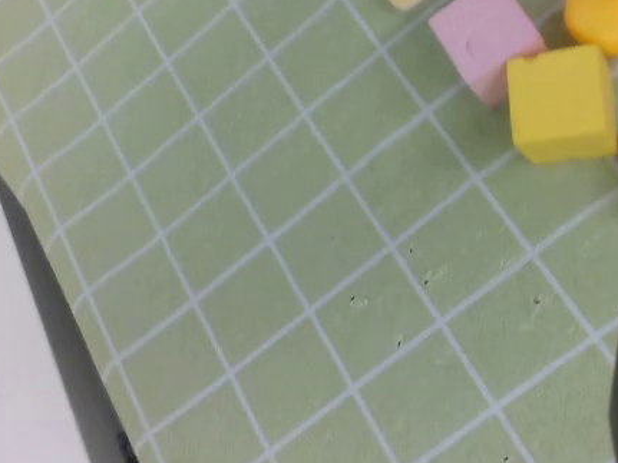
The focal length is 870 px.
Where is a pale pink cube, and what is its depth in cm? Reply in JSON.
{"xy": [485, 29], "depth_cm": 36.0}
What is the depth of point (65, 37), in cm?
51.2
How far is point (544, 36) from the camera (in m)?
0.382
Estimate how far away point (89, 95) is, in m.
0.491
